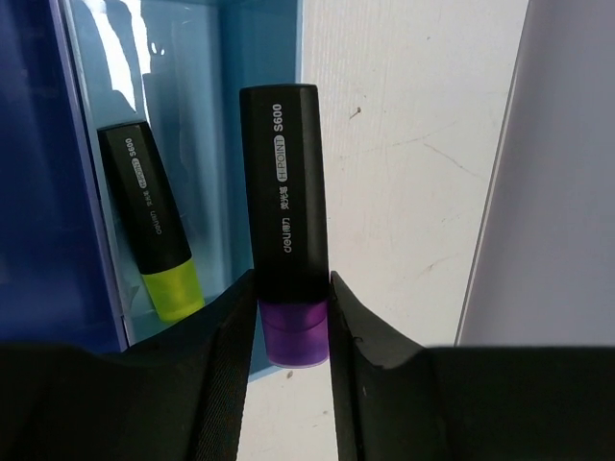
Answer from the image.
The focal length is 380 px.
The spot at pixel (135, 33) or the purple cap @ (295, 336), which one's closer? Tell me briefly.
That's the purple cap @ (295, 336).
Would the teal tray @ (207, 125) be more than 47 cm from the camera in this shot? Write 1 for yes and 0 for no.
0
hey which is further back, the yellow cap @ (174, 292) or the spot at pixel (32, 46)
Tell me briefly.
Looks like the yellow cap @ (174, 292).
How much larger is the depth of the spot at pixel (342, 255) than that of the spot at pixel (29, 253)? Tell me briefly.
The spot at pixel (342, 255) sits 11.3 cm further back.
